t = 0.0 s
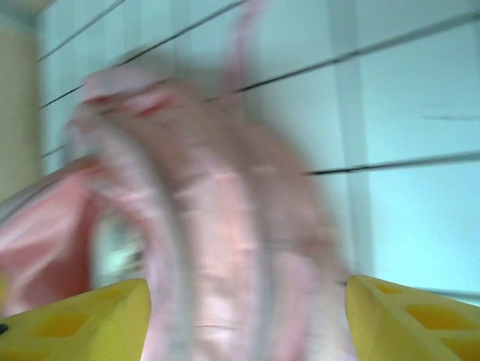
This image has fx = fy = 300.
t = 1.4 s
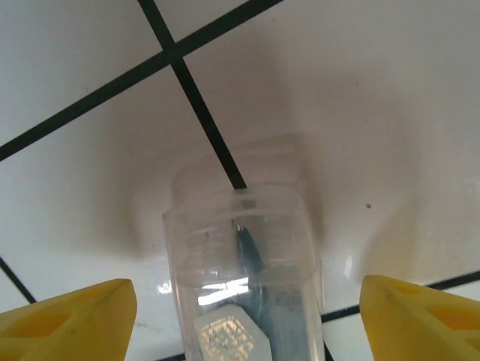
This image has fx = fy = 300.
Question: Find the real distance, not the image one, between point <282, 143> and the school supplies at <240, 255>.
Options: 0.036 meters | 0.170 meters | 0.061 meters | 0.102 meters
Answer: 0.036 meters

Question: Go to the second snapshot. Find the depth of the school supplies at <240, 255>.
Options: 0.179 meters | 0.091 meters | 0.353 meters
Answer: 0.091 meters

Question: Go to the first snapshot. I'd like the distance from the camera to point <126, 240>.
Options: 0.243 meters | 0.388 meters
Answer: 0.243 meters

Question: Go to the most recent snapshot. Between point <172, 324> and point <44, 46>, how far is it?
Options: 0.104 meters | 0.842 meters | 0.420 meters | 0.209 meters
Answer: 0.104 meters

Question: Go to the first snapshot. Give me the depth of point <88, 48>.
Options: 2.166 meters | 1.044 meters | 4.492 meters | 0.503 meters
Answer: 0.503 meters

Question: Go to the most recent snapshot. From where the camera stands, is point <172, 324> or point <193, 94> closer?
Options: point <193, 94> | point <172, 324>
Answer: point <193, 94>

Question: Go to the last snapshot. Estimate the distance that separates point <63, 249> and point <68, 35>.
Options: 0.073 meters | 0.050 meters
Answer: 0.073 meters

